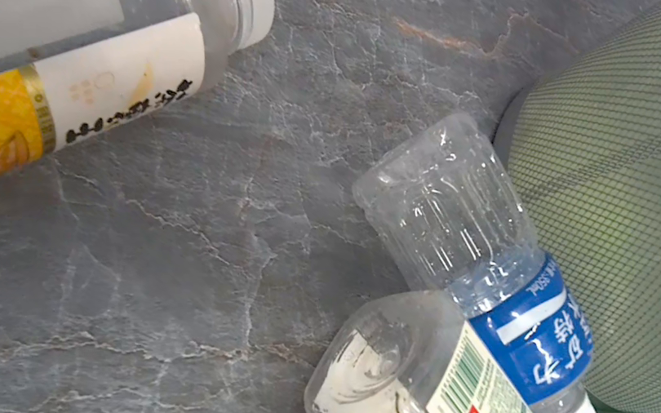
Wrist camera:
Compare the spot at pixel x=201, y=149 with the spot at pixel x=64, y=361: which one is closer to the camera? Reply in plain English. The spot at pixel x=201, y=149 and the spot at pixel x=64, y=361 differ in depth, and the closer of them is the spot at pixel x=64, y=361.
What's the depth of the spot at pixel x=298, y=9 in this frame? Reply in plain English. The distance from the camera to the spot at pixel x=298, y=9 is 28.3 centimetres.
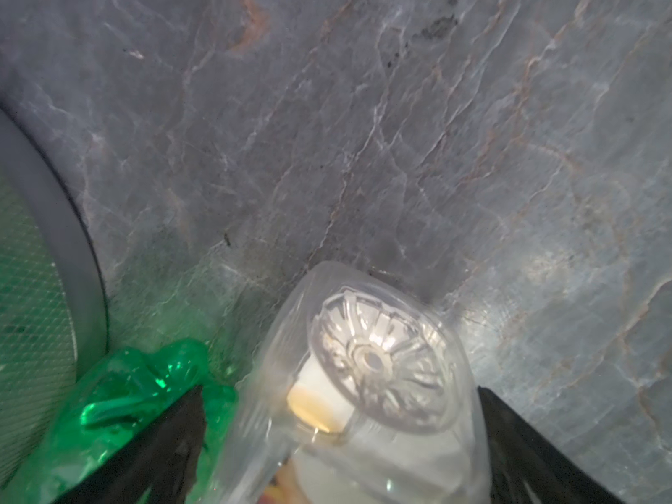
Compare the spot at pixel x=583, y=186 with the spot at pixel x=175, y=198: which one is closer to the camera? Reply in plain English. The spot at pixel x=583, y=186 and the spot at pixel x=175, y=198 differ in depth, and the closer of them is the spot at pixel x=583, y=186.
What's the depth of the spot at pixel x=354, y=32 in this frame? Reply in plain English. The distance from the camera to the spot at pixel x=354, y=32 is 9.6 centimetres.
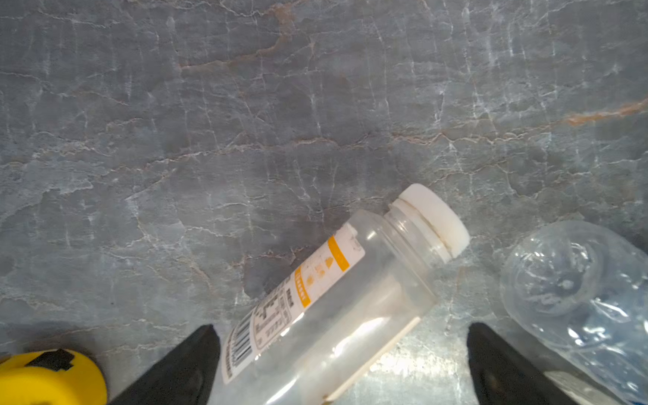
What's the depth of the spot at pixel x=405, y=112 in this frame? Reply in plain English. The distance from the camera to the spot at pixel x=405, y=112 is 15.3 centimetres.
